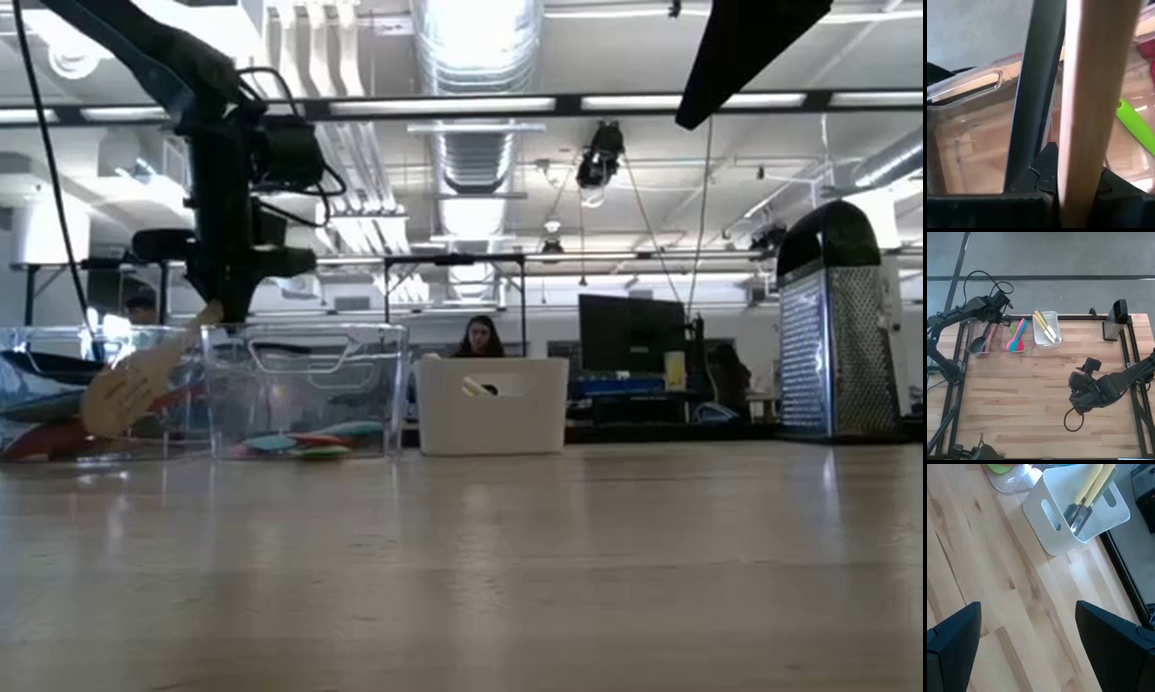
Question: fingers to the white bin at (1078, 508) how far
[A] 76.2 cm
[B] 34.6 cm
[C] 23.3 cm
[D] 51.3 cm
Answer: [B] 34.6 cm

